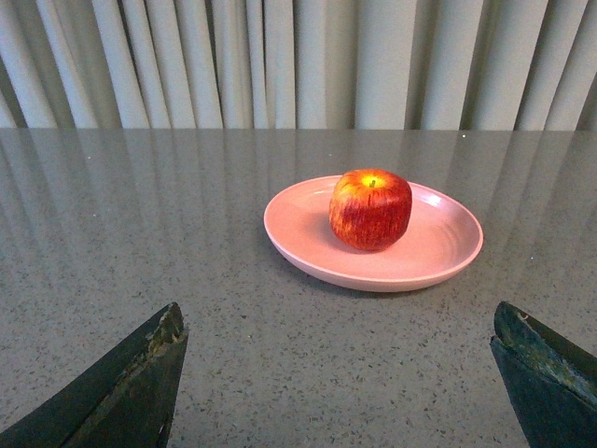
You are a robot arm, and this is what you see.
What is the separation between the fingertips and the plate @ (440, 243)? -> Around 27.0 cm to the plate.
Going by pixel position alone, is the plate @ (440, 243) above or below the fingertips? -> The plate @ (440, 243) appears above the fingertips in the image.
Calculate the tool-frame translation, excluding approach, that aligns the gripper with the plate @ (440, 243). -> Move 12.3 cm to the right and 11.3 cm down.
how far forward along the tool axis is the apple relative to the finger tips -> About 19.0 cm along the axis.
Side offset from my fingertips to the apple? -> I'd say 4.9 cm to the right.
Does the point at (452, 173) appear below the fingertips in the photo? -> No.
